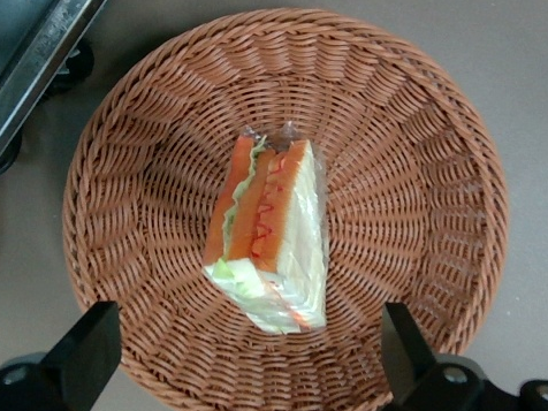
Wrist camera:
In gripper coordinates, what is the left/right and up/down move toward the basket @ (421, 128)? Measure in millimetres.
106 millimetres right and 54 millimetres up
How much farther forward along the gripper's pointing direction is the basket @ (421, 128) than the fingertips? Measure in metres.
About 0.156 metres
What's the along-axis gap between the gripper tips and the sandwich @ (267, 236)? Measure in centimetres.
About 6.4 centimetres
